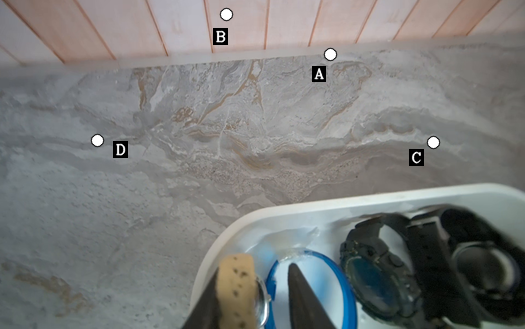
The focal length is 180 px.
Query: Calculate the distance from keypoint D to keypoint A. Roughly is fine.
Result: 29 cm
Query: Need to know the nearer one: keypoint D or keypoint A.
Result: Keypoint D
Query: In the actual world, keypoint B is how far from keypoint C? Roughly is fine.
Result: 28 cm
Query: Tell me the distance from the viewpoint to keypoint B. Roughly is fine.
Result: 22 cm
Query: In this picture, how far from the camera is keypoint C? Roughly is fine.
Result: 21 cm
